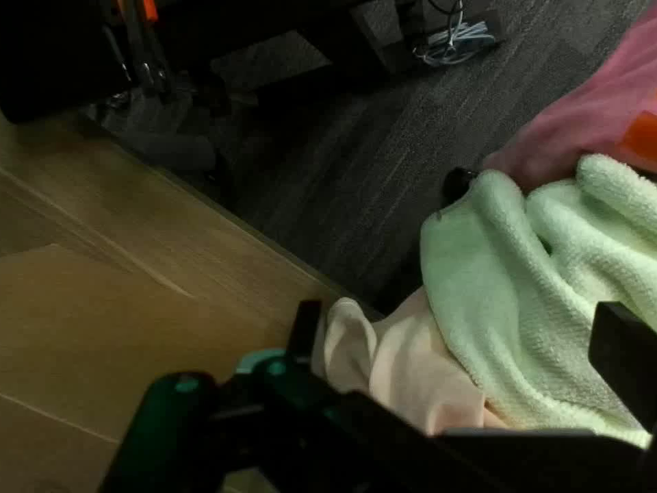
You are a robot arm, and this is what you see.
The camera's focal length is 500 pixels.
> Can the camera see the rumpled cloth right now? Return a boolean.
true
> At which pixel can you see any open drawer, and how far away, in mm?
can't see any open drawer
